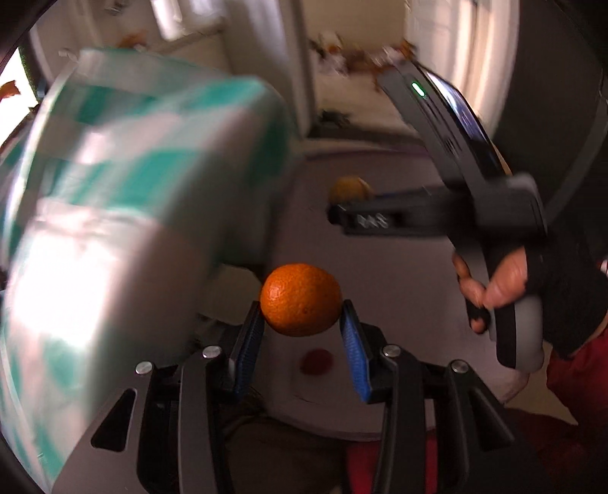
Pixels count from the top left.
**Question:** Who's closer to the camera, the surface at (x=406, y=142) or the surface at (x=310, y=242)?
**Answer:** surface at (x=310, y=242)

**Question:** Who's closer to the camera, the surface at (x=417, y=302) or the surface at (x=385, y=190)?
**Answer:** surface at (x=417, y=302)

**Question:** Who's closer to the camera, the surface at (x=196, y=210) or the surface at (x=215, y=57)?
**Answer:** surface at (x=196, y=210)

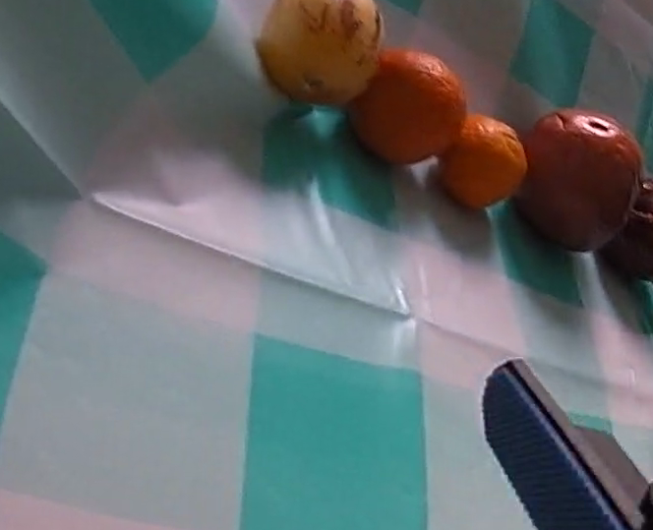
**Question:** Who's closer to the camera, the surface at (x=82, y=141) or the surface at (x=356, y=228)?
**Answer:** surface at (x=82, y=141)

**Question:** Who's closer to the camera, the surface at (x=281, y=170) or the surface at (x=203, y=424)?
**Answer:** surface at (x=203, y=424)

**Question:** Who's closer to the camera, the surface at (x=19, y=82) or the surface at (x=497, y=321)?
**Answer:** surface at (x=19, y=82)

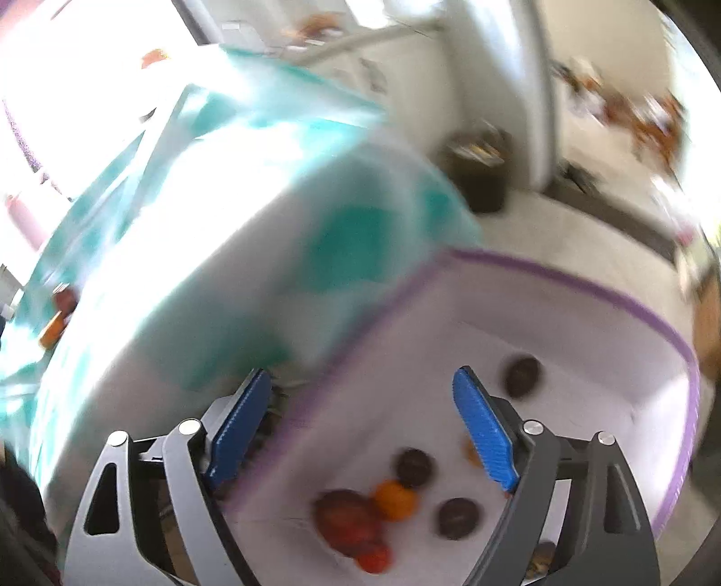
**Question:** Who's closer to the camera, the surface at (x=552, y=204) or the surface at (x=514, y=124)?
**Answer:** surface at (x=514, y=124)

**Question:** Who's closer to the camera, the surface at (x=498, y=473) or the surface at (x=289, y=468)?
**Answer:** surface at (x=498, y=473)

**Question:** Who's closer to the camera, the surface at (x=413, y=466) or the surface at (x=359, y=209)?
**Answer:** surface at (x=359, y=209)

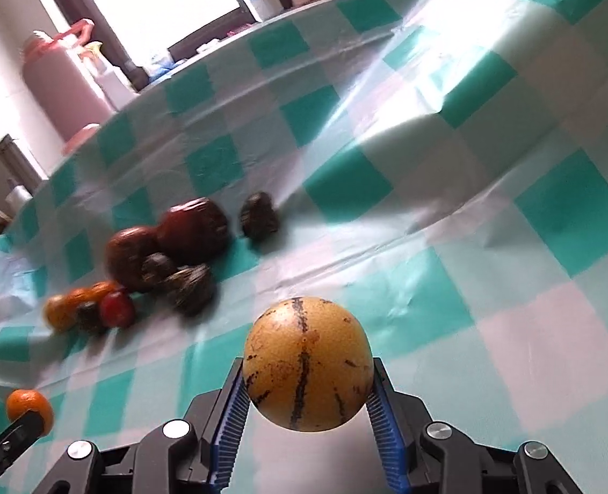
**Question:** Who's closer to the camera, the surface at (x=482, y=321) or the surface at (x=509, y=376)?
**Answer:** surface at (x=509, y=376)

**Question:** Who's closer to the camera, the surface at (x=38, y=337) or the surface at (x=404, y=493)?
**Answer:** surface at (x=404, y=493)

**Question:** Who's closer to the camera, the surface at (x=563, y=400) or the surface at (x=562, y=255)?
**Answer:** surface at (x=563, y=400)

